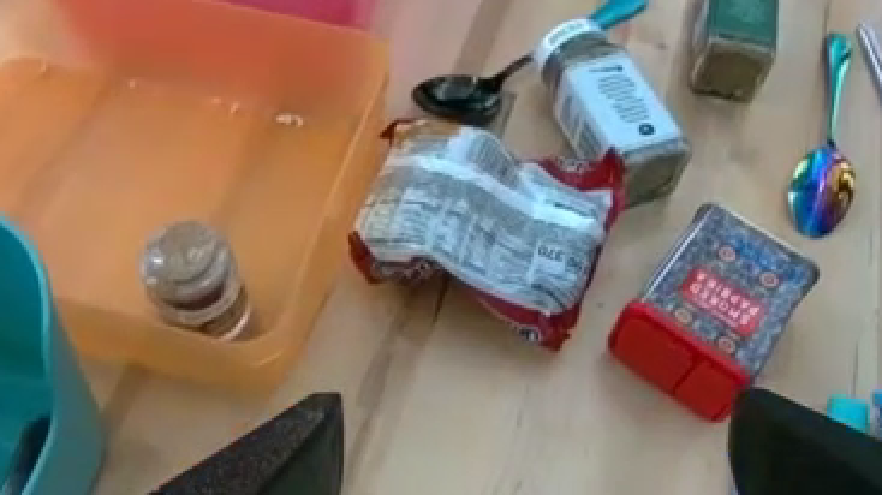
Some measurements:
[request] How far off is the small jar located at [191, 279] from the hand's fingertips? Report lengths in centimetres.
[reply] 26.1 centimetres from the fingertips.
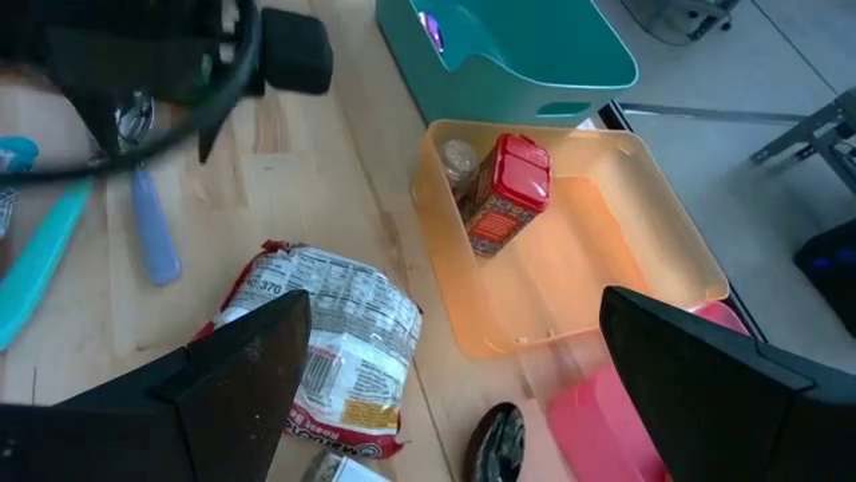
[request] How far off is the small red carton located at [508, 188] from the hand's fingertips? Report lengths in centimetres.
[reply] 21.9 centimetres from the fingertips.
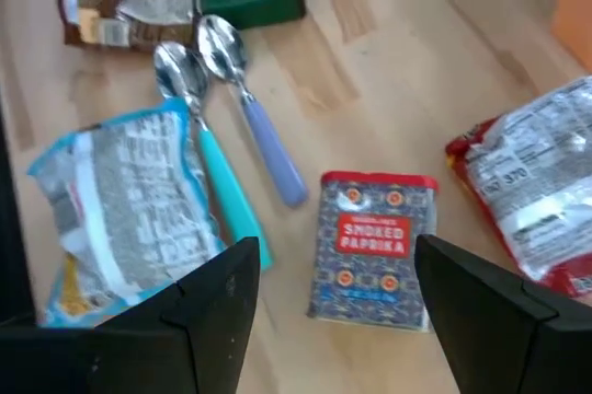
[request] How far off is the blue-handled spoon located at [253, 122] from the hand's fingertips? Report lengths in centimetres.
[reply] 17.7 centimetres from the fingertips.
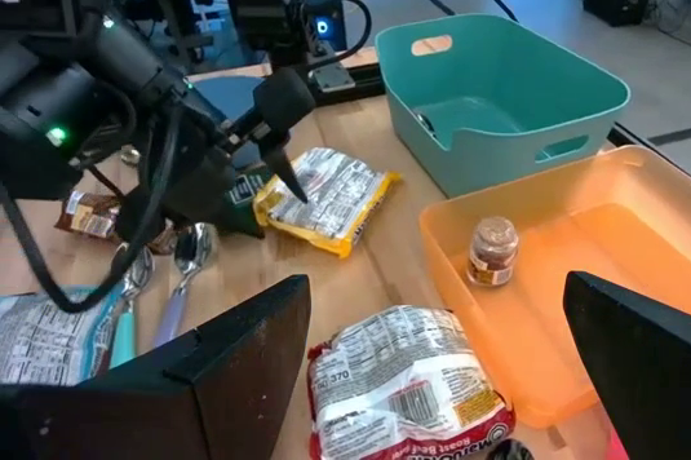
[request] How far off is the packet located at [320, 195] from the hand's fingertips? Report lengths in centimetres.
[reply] 32.8 centimetres from the fingertips.
